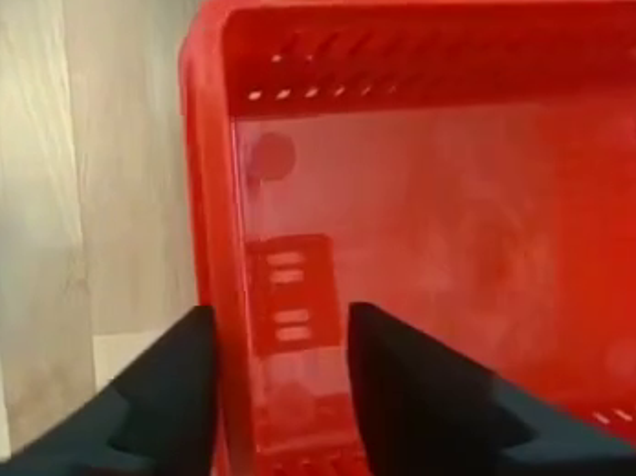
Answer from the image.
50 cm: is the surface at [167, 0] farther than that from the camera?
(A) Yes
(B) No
(B)
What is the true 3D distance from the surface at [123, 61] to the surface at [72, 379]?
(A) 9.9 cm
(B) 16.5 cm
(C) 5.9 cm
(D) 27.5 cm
(B)
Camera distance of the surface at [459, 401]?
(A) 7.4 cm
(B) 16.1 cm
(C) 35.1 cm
(A)
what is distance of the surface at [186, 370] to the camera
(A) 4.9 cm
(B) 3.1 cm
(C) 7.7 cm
(C)
